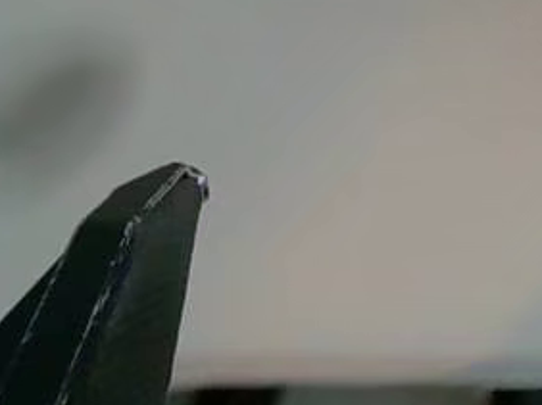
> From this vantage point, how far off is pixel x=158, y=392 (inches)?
around 3.8 inches
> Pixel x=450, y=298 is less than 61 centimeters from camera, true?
yes
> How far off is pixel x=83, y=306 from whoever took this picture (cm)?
around 8.1 centimeters
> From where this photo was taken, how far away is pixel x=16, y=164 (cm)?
around 28.2 centimeters
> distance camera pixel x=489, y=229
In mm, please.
around 288 millimeters
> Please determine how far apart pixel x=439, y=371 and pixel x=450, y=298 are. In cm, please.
around 3.7 centimeters
